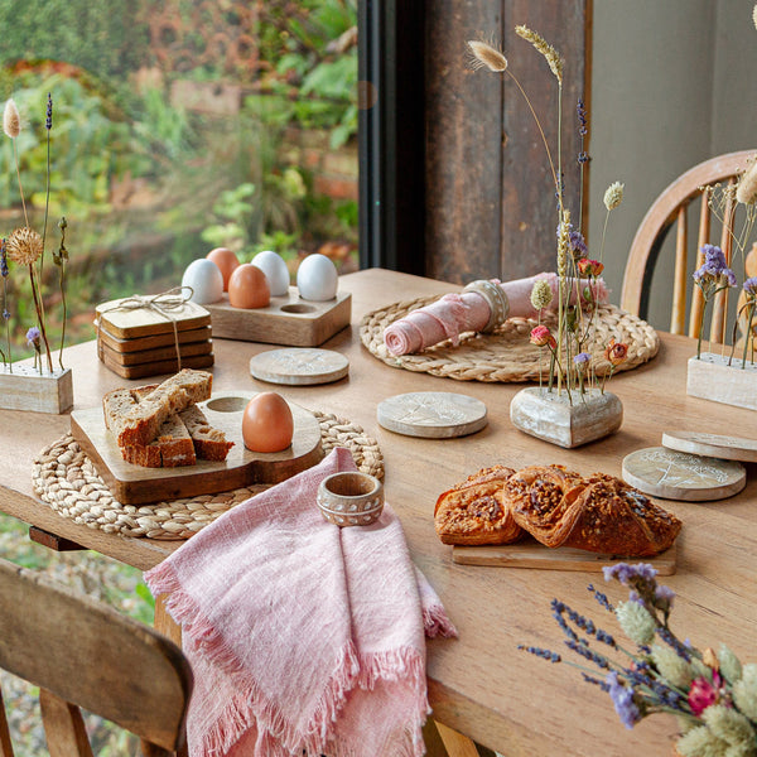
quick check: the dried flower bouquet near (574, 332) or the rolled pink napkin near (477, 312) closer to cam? dried flower bouquet
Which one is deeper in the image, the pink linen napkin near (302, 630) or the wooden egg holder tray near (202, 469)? wooden egg holder tray
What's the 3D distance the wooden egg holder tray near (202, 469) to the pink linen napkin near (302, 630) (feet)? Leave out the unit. 0.8
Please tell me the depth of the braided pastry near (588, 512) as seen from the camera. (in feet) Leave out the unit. 4.1
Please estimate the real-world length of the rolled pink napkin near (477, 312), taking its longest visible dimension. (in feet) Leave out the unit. 0.8
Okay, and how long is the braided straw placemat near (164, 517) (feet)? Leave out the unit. 1.0
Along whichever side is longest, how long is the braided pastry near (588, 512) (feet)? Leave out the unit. 0.5
